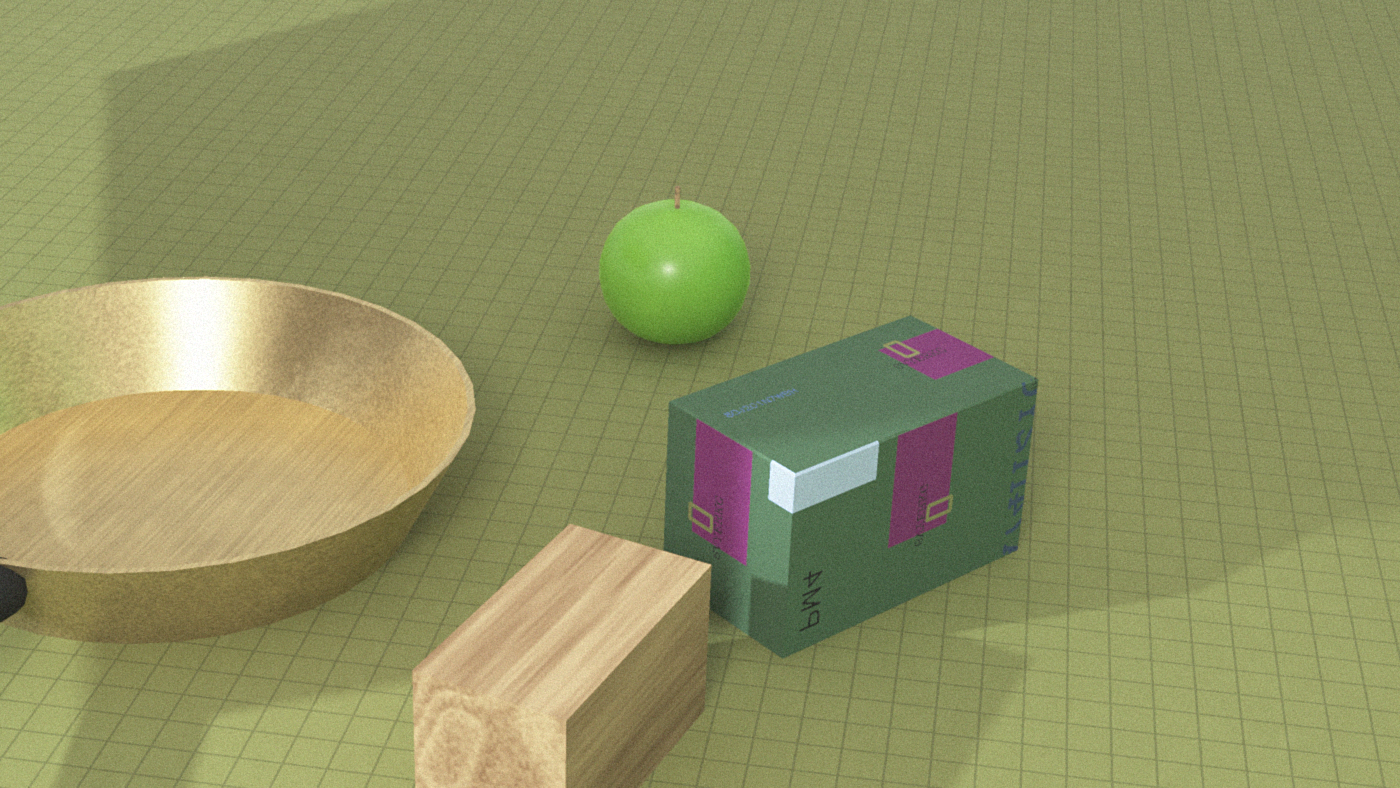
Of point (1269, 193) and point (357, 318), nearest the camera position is point (357, 318).
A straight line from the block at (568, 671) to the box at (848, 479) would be 0.15 meters long.
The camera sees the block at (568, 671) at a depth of 0.69 meters.
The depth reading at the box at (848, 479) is 0.79 meters.
